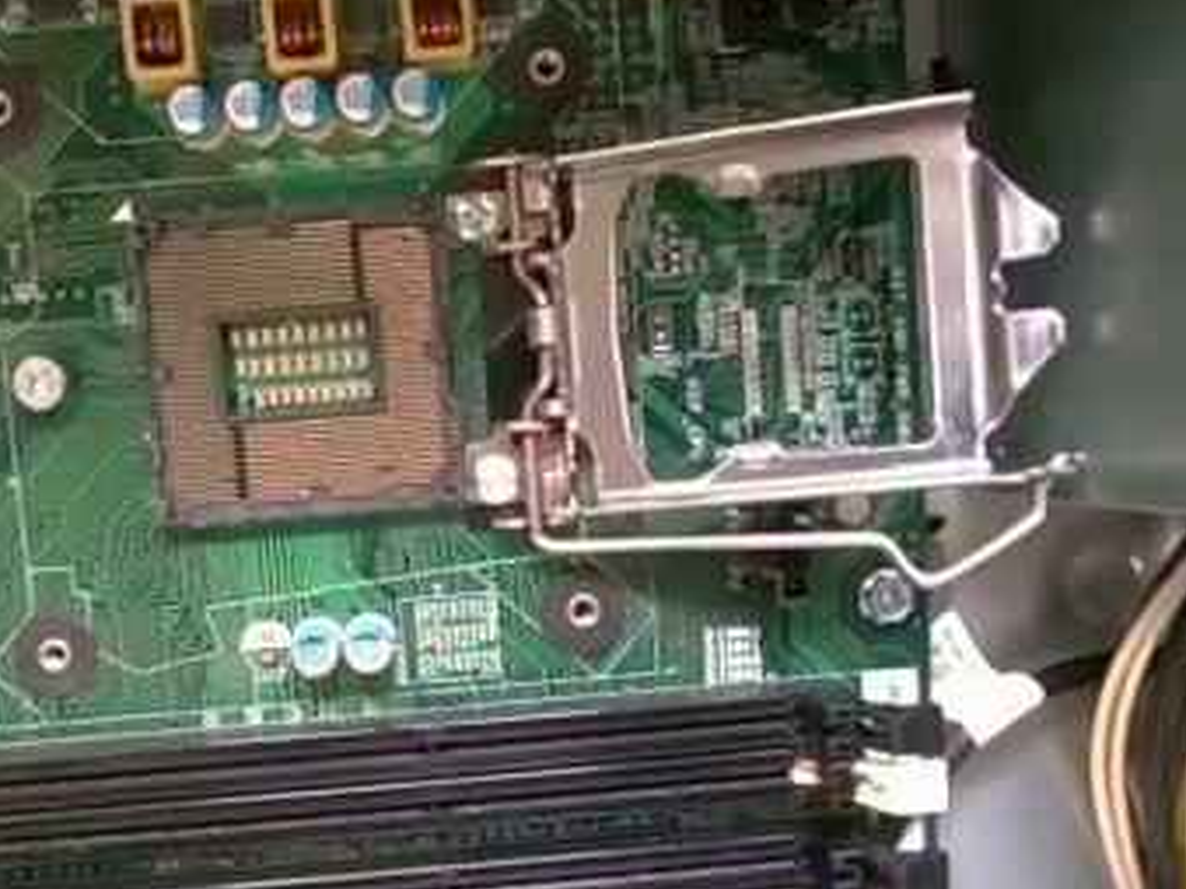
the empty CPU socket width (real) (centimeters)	4.0
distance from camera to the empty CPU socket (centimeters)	19.2
